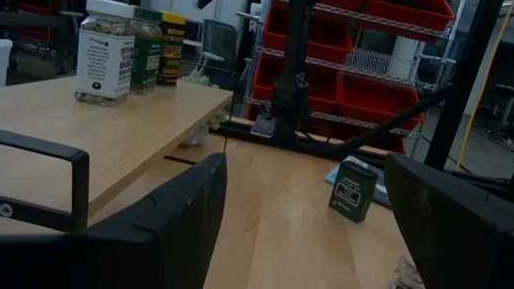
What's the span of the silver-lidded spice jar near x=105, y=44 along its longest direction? 106 millimetres
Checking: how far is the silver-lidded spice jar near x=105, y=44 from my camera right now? 319 millimetres
